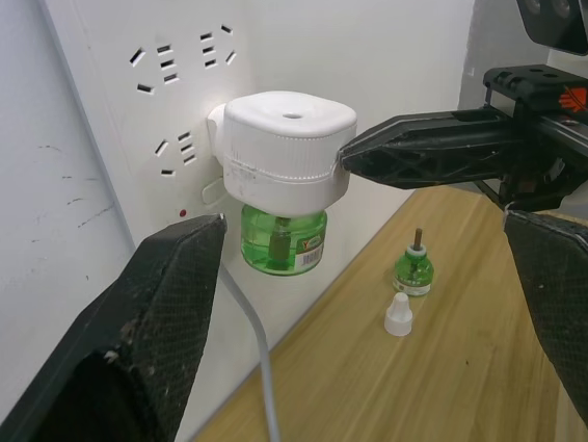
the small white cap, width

2.6 centimeters

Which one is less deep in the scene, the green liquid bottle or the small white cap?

the green liquid bottle

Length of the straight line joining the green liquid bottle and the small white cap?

24.4 centimeters

